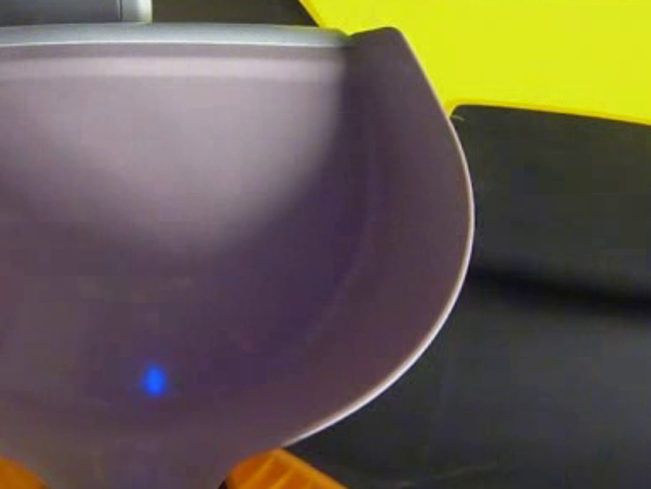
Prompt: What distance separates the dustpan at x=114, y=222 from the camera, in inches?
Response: 6.5 inches

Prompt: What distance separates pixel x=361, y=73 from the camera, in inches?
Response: 7.4 inches

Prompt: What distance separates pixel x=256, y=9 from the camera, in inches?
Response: 10.8 inches

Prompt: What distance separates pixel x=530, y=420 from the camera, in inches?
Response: 21.2 inches

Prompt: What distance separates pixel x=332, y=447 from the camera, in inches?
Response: 24.3 inches

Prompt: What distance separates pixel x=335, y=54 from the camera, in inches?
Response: 7.2 inches

